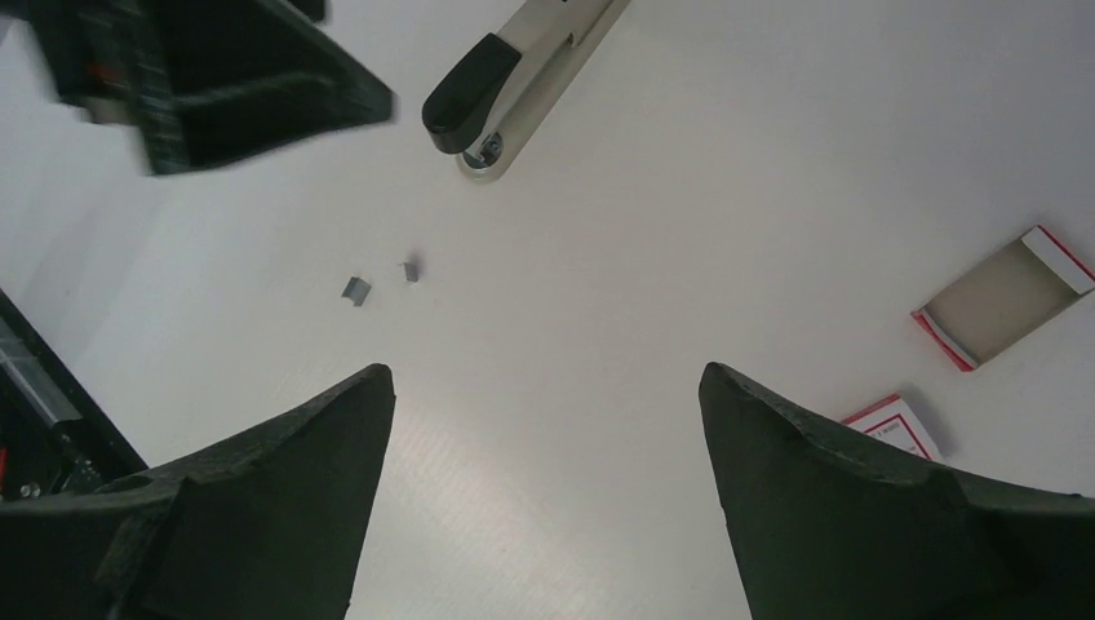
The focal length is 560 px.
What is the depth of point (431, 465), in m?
0.362
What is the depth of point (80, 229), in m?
0.477
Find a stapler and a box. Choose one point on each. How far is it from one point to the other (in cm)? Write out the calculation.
Stapler: at (492, 100), depth ~ 30.3 cm
Box: at (1024, 284), depth ~ 26.6 cm
Difference across the image ~ 28.1 cm
Depth difference = 30.3 - 26.6 = 3.7 cm
Straight-line distance = sqrt(difference across the image**2 + depth difference**2) = sqrt(28.1**2 + 3.7**2) = 28.3 cm
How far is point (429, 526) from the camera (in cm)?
36.1
